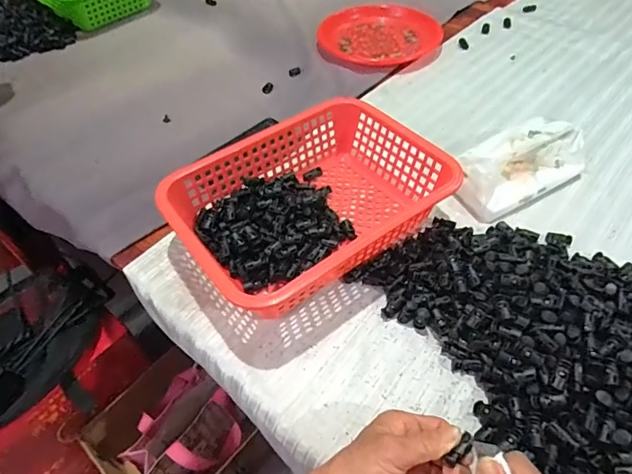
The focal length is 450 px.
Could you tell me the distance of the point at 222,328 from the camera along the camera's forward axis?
1.533ft

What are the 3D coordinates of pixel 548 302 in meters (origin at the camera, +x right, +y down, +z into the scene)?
(0.220, 0.062, 0.430)

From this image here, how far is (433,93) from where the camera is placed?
0.723 meters

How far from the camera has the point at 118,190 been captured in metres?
0.579

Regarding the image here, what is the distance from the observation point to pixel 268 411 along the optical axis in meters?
0.414

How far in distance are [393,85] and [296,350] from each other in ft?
1.599

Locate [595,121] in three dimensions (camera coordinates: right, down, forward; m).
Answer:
(0.408, -0.169, 0.667)

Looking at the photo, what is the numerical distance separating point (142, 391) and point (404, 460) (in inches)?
23.11

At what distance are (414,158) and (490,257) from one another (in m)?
0.150

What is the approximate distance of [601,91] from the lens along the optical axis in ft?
2.343

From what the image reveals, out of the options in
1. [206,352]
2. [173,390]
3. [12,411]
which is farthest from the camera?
[173,390]

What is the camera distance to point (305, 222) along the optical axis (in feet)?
1.741

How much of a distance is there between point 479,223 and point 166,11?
2.528 feet

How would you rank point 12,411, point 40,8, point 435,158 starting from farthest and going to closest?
point 40,8
point 12,411
point 435,158

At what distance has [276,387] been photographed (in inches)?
16.83

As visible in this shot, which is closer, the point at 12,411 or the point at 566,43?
the point at 12,411

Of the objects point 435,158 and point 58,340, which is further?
point 58,340

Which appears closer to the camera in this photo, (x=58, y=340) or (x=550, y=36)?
(x=58, y=340)

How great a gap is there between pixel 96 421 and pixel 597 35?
109.5 centimetres

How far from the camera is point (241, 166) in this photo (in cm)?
54.6

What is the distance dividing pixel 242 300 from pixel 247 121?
39.5 cm

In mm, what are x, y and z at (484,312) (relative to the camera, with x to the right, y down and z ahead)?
(160, 72, 432)

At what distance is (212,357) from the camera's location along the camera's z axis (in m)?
0.449
